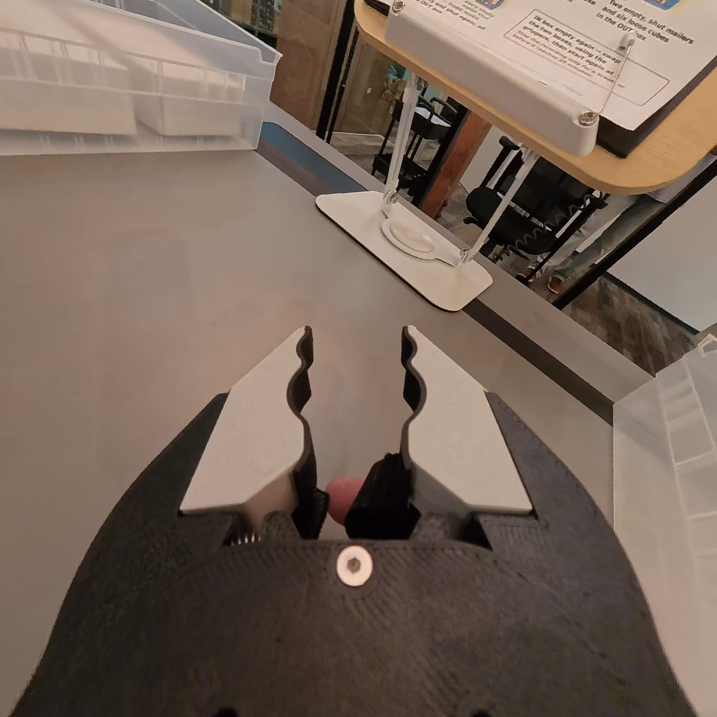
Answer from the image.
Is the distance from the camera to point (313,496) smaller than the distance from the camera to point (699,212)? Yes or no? yes
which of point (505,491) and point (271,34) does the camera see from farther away point (271,34)
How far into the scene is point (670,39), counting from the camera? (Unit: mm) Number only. 231
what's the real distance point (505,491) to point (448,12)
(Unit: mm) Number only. 393
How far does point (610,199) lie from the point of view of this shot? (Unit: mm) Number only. 2062
